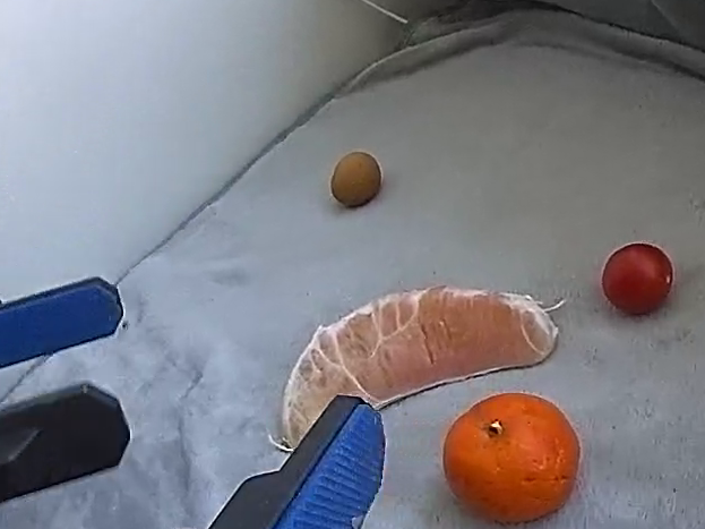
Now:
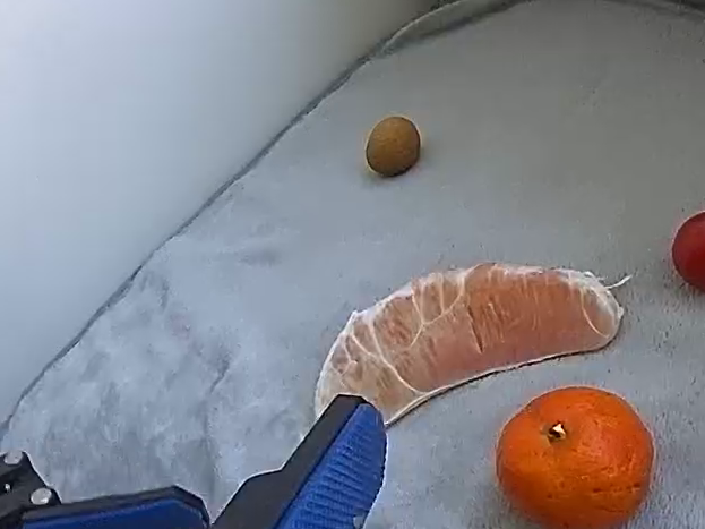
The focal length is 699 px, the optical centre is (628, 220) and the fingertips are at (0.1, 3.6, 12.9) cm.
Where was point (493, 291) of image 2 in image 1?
[444, 311]
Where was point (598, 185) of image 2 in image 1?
[539, 218]
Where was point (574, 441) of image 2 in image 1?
[509, 436]
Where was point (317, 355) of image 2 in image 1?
[285, 365]
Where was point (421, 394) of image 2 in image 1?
[379, 401]
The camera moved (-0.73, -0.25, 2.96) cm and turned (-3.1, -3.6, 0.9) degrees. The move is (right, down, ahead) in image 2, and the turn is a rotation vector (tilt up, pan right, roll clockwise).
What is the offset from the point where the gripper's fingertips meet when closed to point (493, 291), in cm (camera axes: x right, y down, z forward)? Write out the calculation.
Same point in image 1: (444, 311)
Lens distortion: too large to triangulate
Estimated depth ≈ 22.2 cm
Right of the camera = (x - centre x) · depth / focal length = (493 - 628) · 22.2 / 699 = -4.3 cm
Down from the camera = (y - centre y) · depth / focal length = (291 - 220) · 22.2 / 699 = 2.3 cm
From the fingertips = (right, down, depth) - fingertips = (-4.3, 2.3, 22.2) - (0.1, 3.6, 12.9) = (-4.4, -1.3, 9.3) cm
Would the fingertips close on that exact spot? no
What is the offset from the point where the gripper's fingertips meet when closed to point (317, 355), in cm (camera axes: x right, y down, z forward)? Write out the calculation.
Same point in image 1: (285, 365)
Lens distortion: too large to triangulate
Estimated depth ≈ 24.4 cm
Right of the camera ≈ -11.8 cm
Down from the camera ≈ 5.1 cm
From the fingertips = (right, down, depth) - fingertips = (-11.8, 5.1, 24.4) - (0.1, 3.6, 12.9) = (-11.9, 1.5, 11.5) cm
Would the fingertips close on that exact spot? no
